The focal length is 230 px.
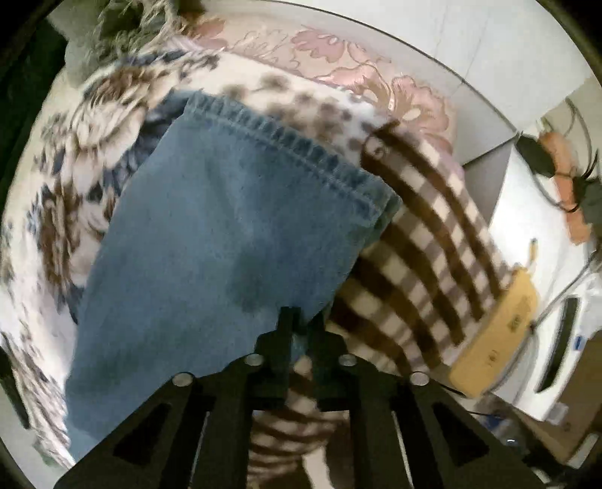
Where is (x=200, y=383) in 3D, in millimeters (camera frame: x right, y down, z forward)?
(-35, 45, 66)

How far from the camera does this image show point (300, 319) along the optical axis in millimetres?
119

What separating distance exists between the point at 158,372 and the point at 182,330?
4.2 centimetres

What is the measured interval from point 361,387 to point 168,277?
0.117 meters

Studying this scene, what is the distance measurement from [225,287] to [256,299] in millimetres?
19

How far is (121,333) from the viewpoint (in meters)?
0.114

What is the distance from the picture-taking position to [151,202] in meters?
0.119

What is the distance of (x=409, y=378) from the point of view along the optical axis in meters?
0.063

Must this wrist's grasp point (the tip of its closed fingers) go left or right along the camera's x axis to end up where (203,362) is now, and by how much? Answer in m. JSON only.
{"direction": "left", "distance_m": 0.059}

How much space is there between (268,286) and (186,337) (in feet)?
0.200

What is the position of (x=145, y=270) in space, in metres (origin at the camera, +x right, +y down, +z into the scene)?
(-0.096, 0.009, 0.118)

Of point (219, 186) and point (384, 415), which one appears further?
point (219, 186)

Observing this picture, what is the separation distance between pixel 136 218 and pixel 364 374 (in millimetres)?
151

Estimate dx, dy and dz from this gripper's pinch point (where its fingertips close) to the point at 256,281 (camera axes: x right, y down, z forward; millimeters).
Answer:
(-24, -22, -7)

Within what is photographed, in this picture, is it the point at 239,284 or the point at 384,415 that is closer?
the point at 384,415

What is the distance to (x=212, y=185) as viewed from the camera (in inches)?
4.74

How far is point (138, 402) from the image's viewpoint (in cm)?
10.8

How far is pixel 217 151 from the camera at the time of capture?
4.69 inches

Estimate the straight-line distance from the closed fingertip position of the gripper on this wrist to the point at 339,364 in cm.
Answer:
5.7

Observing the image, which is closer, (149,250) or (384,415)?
(384,415)

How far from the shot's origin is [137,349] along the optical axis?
116mm

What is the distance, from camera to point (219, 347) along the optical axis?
0.119 metres

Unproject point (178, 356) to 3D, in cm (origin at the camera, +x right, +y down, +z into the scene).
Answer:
(-7.6, 6.3, 11.8)

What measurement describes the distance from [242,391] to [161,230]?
0.345 ft
